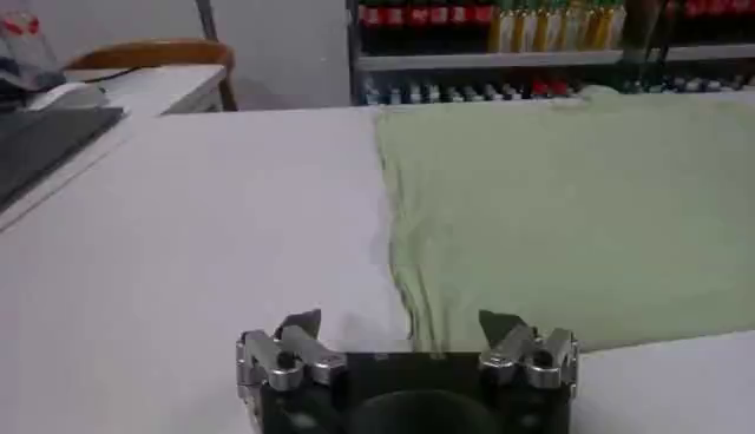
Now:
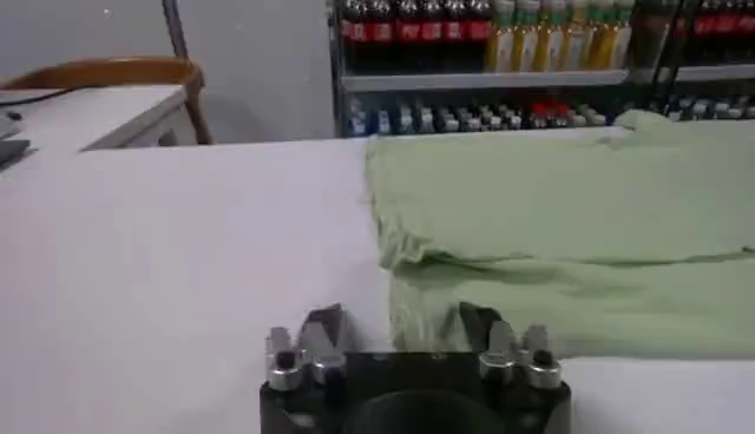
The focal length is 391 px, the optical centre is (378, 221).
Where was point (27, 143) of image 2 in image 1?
[121, 110]
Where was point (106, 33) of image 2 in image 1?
[144, 17]
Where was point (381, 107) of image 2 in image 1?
[393, 85]
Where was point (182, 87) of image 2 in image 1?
[224, 67]
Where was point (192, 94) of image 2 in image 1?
[228, 73]
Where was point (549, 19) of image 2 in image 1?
[548, 3]
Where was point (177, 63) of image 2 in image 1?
[212, 45]
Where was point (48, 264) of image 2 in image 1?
[167, 181]
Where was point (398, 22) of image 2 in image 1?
[408, 7]
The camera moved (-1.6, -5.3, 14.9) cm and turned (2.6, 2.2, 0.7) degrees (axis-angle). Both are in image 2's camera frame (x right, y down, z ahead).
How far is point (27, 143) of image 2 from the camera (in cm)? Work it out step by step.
In image 1: (121, 110)
Lens distortion: small
Corrected for the turn = (121, 110) rotated by (-2.6, -2.2, -0.7) degrees = (101, 130)
Disparity in x = 101 - 27 = 74 px
Pixels from centre = 101 - 378 = -277 px
Depth = (focal length × move right - pixels from centre × move ahead) / disparity = (391 × (-1.6) - (-277) × 14.9) / 74 = (-625.6 - (-4127.3)) / 74 = 3501.7 / 74 = 47.3 cm
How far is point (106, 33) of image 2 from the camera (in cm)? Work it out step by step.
In image 1: (144, 17)
Lens distortion: small
Corrected for the turn = (144, 17) rotated by (-2.6, -2.2, -0.7) degrees = (126, 37)
Disparity in x = 126 - 106 = 20 px
Pixels from centre = 126 - 378 = -252 px
Depth = (focal length × move right - pixels from centre × move ahead) / disparity = (391 × (-1.6) - (-252) × 14.9) / 20 = (-625.6 - (-3754.8)) / 20 = 3129.2 / 20 = 156.5 cm
